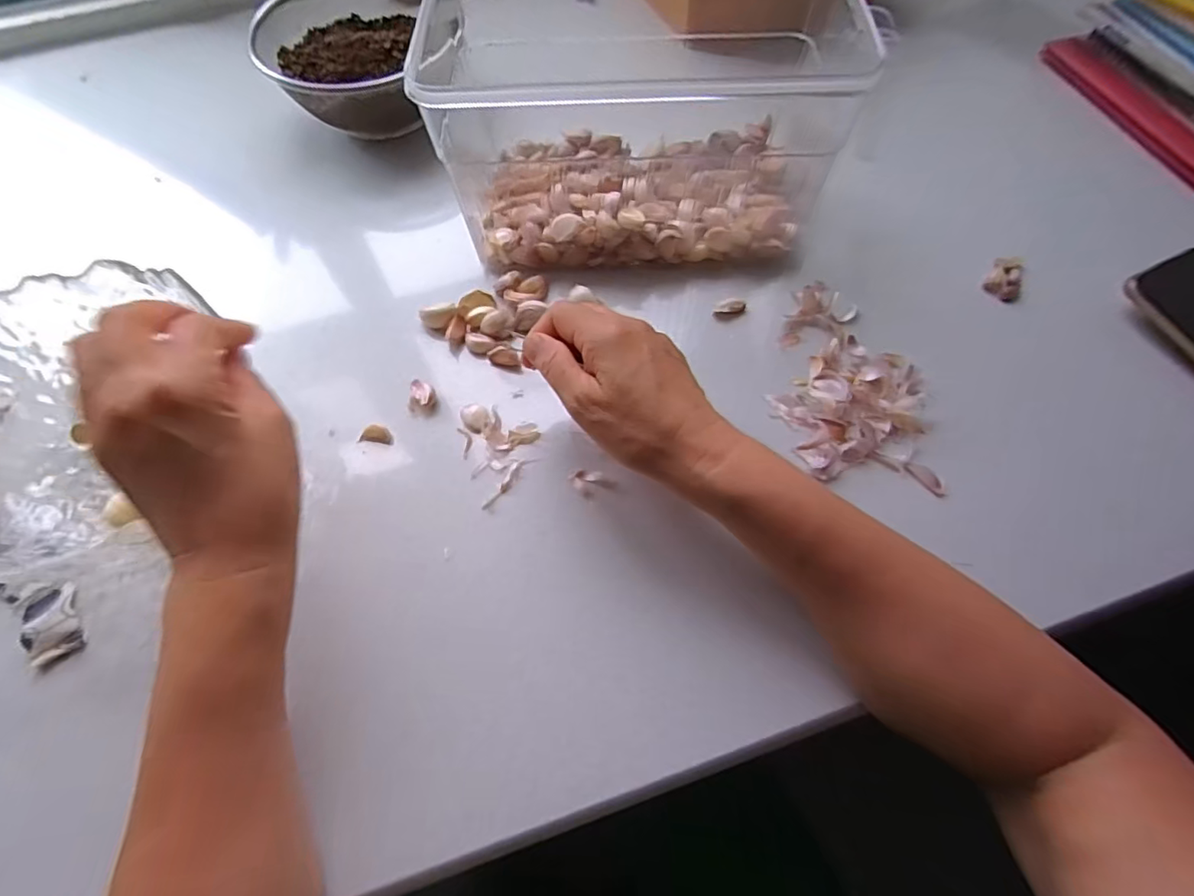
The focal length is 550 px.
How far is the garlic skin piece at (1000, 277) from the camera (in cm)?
42.2
